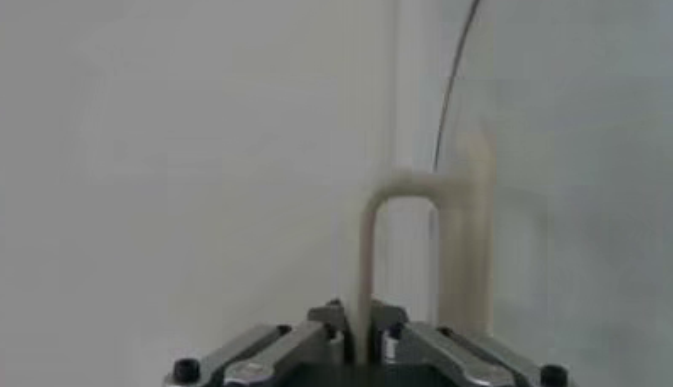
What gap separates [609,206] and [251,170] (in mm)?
398

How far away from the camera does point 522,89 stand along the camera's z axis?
1.180 ft

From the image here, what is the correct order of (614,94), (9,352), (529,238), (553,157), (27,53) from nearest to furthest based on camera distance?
(614,94) → (553,157) → (529,238) → (27,53) → (9,352)

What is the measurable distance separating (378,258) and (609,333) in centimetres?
36.9

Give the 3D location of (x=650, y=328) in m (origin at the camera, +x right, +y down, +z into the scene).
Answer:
(0.140, 0.060, 0.251)

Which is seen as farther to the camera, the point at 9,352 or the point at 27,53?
the point at 9,352

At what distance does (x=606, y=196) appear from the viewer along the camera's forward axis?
0.28 metres

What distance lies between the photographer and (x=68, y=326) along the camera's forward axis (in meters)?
0.62

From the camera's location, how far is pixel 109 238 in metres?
0.61

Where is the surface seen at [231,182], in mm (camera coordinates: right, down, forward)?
(-114, -12, 605)

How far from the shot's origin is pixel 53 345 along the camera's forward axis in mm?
628

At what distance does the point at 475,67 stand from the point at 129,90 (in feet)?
1.17

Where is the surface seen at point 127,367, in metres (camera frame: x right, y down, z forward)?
(-0.238, 0.198, 0.638)

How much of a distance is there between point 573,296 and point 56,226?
1.718ft

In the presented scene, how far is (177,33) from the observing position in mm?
571

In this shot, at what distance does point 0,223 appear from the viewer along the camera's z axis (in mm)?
597

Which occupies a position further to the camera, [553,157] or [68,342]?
[68,342]

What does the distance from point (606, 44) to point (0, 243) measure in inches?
23.99

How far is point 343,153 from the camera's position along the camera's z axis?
60.7cm

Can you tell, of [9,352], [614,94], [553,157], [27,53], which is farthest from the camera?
[9,352]

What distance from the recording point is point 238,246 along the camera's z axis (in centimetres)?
61.9

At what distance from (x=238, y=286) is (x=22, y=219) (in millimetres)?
243

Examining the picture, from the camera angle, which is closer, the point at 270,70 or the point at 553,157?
the point at 553,157
